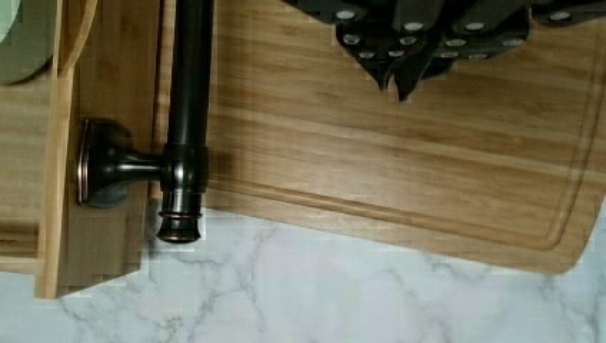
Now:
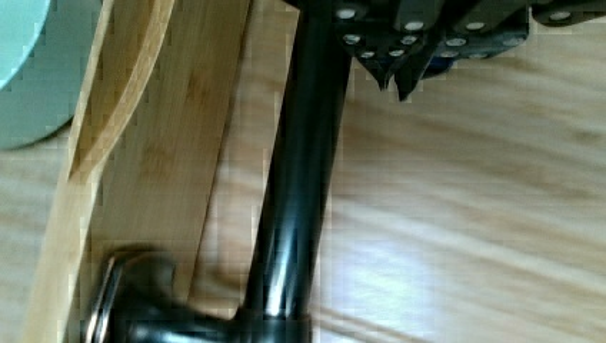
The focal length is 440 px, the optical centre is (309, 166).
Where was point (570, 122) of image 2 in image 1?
[279, 21]
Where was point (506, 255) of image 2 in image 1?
[245, 112]
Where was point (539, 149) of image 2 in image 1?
[261, 42]
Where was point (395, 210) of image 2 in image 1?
hidden
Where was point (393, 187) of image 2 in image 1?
hidden
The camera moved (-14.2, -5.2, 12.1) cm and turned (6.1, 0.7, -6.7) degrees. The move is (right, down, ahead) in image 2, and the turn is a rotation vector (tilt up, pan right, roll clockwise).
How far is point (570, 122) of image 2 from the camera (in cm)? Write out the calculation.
Match in image 1: (279, 21)
Lens distortion: small
Corrected for the turn = (279, 21) rotated by (-6.1, -0.7, 6.7) degrees = (289, 68)
Shift in x = 289 - 570 = -281 px
Pixels from centre = 289 - 309 = -20 px
Depth = (focal length × move right - pixels from centre × move ahead) / shift = (440 × (-14.2) - (-20) × 12.1) / (-281) = (-6248 - (-242)) / (-281) = -6006 / (-281) = 21.4 cm
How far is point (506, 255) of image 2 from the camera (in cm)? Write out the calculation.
Match in image 1: (245, 112)
Lens distortion: small
Corrected for the turn = (245, 112) rotated by (-6.1, -0.7, 6.7) degrees = (244, 152)
Shift in x = 244 - 506 = -262 px
Pixels from centre = 244 - 309 = -65 px
Depth = (focal length × move right - pixels from centre × move ahead) / shift = (440 × (-14.2) - (-65) × 12.1) / (-262) = (-6248 - (-786.5)) / (-262) = -5461.5 / (-262) = 20.8 cm
